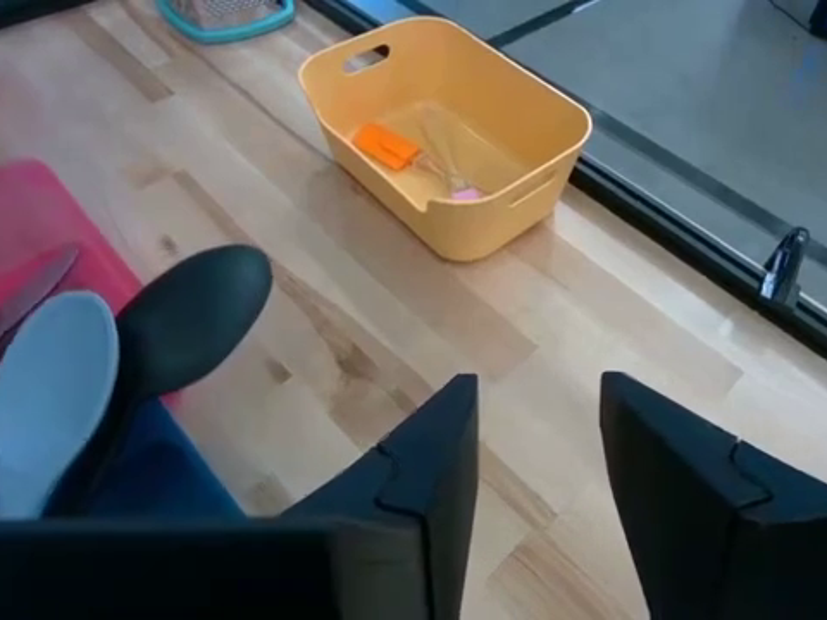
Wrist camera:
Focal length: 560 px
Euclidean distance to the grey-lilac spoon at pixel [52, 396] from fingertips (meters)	0.260
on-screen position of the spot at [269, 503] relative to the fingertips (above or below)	below
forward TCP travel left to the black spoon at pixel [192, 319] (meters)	0.166
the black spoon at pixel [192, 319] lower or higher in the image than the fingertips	higher
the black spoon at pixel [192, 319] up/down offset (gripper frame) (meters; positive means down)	0.048
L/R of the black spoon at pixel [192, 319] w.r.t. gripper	left
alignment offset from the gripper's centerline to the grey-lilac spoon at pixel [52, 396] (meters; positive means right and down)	-0.215, 0.071
